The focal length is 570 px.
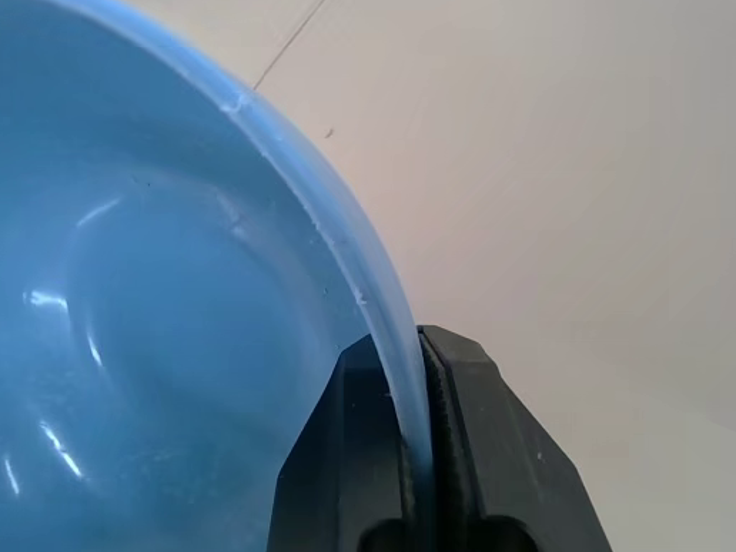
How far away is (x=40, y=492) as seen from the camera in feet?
0.470

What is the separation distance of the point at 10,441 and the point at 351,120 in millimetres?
140

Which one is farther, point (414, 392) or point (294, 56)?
point (294, 56)

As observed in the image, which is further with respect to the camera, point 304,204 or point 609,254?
point 609,254

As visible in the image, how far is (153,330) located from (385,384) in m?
0.084

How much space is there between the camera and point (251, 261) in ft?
0.397

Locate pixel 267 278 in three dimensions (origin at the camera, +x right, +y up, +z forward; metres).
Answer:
(-0.022, -0.001, 0.121)

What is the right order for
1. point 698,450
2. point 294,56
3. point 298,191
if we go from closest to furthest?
1. point 298,191
2. point 698,450
3. point 294,56

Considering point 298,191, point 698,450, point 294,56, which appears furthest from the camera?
point 294,56

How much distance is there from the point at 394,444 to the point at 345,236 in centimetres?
2.4

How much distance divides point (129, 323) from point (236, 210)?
0.045m

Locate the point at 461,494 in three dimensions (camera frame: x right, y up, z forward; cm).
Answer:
(1.0, -2.4, 6.0)

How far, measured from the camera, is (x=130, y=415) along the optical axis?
0.142 m

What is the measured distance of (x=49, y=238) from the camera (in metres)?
0.134

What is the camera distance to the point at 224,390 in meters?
0.133

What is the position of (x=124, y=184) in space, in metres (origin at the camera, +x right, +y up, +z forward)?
(-0.054, 0.020, 0.124)

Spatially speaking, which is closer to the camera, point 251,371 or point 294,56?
point 251,371

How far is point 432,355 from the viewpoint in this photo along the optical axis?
0.251 feet

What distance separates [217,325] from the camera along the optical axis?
129mm

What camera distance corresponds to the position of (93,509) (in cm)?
14.2

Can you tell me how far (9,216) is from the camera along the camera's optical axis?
5.17 inches

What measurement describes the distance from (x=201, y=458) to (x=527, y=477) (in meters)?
0.100
